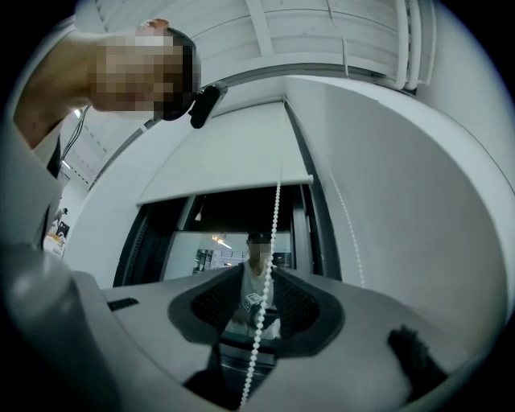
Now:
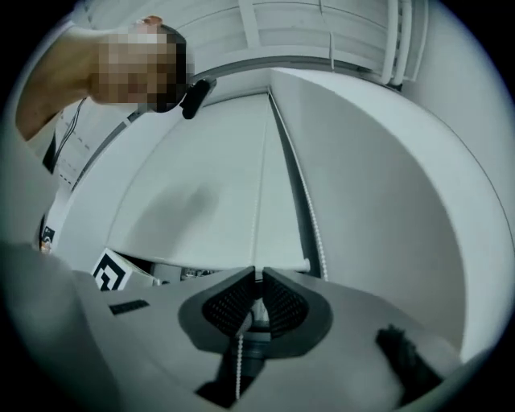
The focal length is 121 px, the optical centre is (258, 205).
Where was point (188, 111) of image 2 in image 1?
[197, 120]
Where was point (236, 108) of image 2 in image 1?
[252, 115]
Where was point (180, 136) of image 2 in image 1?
[195, 144]
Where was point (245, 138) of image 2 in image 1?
[262, 147]
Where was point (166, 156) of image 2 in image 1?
[180, 164]
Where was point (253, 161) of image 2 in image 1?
[270, 171]
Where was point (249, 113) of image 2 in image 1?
[265, 120]
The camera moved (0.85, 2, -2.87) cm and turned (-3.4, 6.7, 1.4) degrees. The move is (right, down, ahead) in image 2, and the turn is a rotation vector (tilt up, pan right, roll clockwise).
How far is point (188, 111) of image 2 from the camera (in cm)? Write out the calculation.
Match in image 1: (197, 120)
Lens distortion: too large to triangulate
Depth ≈ 18.0 cm
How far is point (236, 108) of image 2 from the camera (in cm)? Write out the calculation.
Match in image 1: (252, 115)
Lens distortion: too large to triangulate
Depth ≈ 66.3 cm
